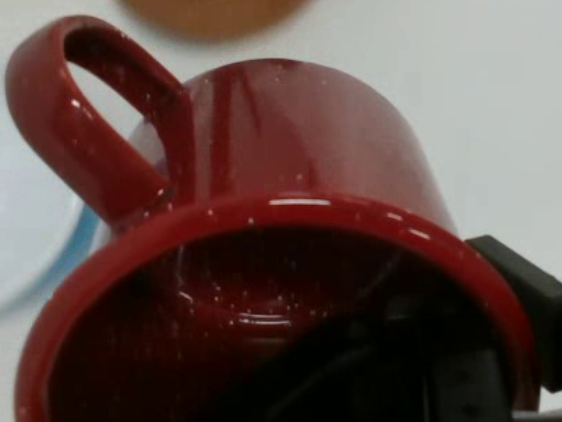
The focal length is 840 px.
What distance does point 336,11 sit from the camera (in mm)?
473

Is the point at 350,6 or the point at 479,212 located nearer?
the point at 479,212

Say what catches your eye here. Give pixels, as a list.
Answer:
- red mug [261, 268]

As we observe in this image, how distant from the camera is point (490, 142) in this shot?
1.416 feet

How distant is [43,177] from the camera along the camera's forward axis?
49.8 centimetres

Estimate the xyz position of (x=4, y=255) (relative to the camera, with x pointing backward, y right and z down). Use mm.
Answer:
(-494, -156, 25)

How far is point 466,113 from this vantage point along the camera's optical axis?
17.27 inches

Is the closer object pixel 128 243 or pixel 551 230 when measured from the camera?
pixel 128 243

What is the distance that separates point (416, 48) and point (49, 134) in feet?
1.10

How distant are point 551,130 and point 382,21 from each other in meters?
0.11

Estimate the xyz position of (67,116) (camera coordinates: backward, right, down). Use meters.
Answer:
(-0.146, -0.036, -0.016)

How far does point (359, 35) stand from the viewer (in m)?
0.47

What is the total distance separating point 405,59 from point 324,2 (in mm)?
60

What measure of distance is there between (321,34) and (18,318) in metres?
0.23

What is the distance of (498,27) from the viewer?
0.44m

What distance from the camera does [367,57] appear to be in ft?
1.51

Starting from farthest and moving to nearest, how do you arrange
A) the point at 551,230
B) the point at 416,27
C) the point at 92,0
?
the point at 92,0 → the point at 416,27 → the point at 551,230

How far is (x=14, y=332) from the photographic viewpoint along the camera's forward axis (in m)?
0.49
